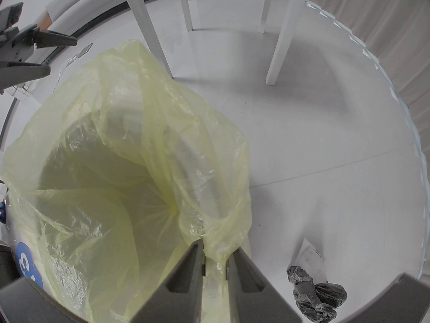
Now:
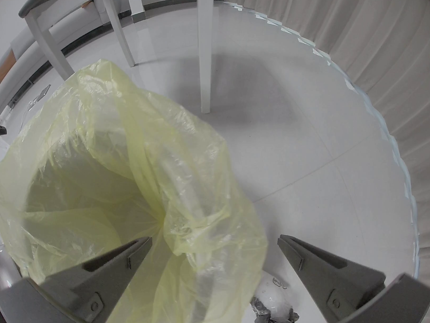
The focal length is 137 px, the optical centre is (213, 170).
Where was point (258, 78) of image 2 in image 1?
[315, 64]
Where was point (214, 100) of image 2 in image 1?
[275, 75]
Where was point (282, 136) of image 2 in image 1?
[333, 122]
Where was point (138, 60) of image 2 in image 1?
[195, 26]
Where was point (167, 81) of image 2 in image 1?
[227, 49]
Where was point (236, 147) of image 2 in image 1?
[294, 121]
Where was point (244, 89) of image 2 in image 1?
[302, 71]
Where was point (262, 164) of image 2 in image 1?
[315, 142]
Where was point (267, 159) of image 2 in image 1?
[319, 138]
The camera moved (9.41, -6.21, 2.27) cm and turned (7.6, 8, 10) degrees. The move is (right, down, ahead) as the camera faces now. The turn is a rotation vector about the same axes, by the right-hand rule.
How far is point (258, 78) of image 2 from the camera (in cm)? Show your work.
In image 1: (315, 64)
Lens distortion: too large to triangulate
Depth ~ 47.2 cm
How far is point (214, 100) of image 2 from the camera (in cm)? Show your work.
In image 1: (275, 75)
Lens distortion: too large to triangulate
Depth ~ 41.9 cm
